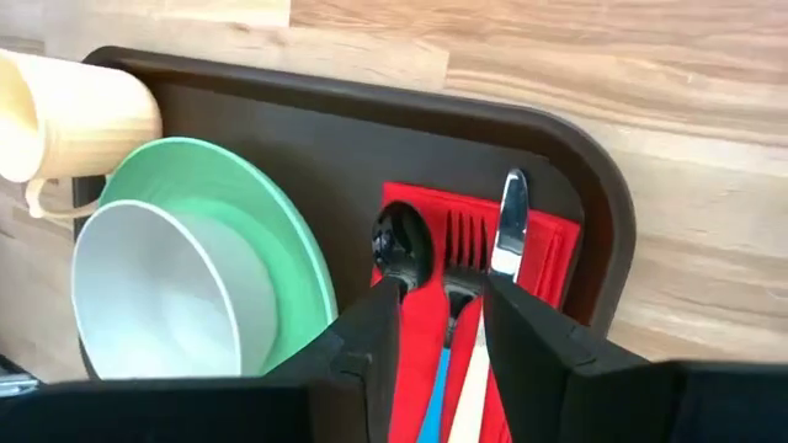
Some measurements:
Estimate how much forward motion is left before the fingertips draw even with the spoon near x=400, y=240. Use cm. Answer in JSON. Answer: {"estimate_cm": 12.0}
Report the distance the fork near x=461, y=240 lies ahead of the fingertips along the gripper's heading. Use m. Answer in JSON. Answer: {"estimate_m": 0.123}
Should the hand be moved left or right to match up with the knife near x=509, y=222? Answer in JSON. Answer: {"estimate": "right"}
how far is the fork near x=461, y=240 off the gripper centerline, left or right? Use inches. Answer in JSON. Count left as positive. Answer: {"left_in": -1.0}
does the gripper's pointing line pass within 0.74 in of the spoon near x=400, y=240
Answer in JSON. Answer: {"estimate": false}
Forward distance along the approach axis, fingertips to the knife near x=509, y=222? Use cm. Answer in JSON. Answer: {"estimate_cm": 11.2}
